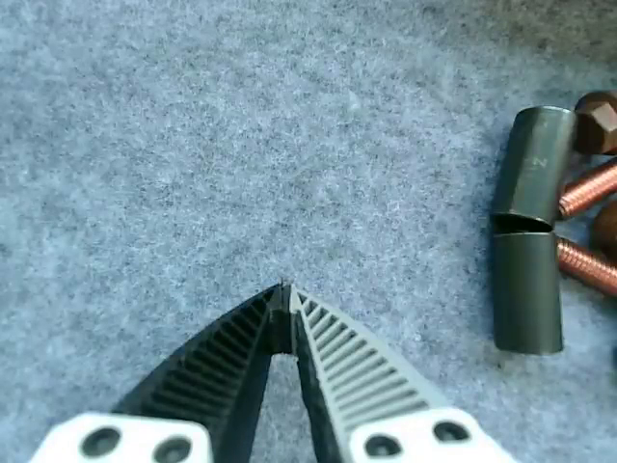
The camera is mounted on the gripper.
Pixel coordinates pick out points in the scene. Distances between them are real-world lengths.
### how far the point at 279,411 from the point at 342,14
around 4.9 inches

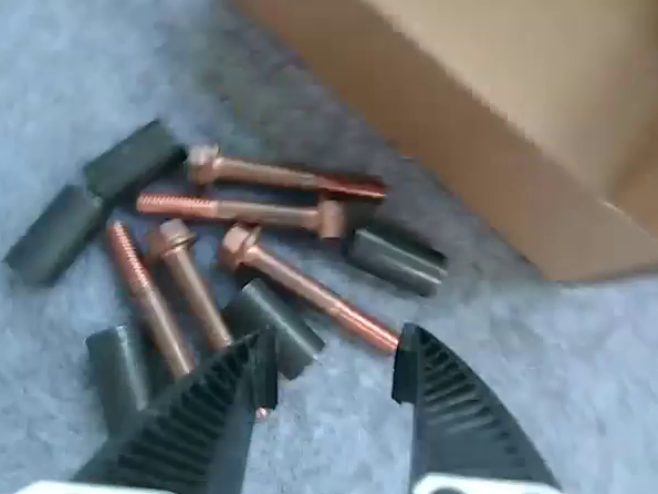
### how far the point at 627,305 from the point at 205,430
around 7.0 inches

